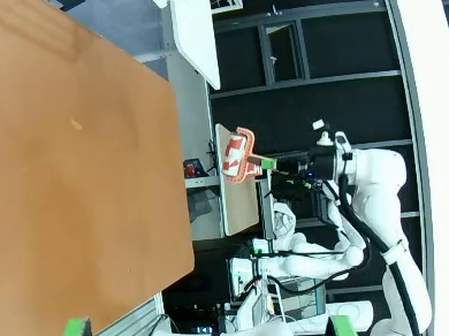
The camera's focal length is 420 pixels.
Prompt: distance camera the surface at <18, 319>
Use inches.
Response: 19.1 in.

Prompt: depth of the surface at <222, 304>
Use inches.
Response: 77.9 in.

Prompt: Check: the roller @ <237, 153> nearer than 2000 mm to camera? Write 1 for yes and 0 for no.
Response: 1

